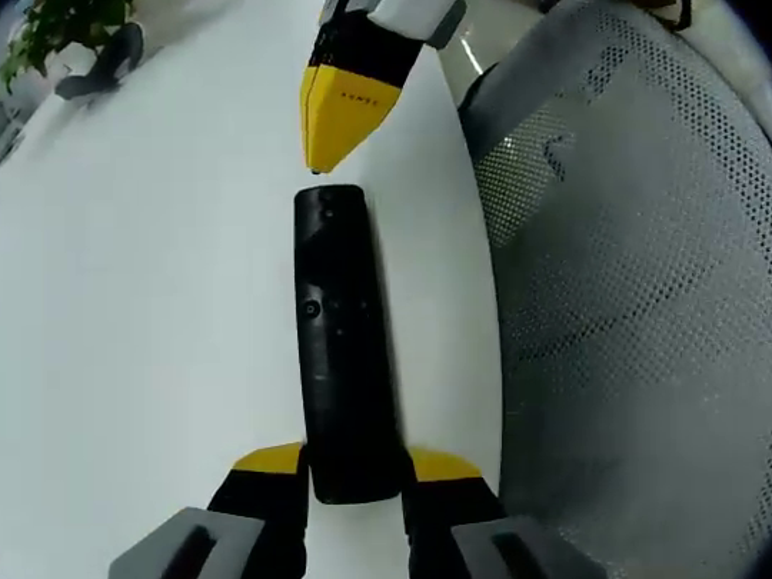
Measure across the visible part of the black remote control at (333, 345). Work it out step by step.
Physical span: about 3.4 cm
Edge pixels: (299, 351), (385, 338)
Span in the image = sqrt((385 - 299)^2 + (351 - 338)^2) = 87 px
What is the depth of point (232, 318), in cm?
14.4
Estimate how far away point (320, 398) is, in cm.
10.9
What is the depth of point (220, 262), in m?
0.154
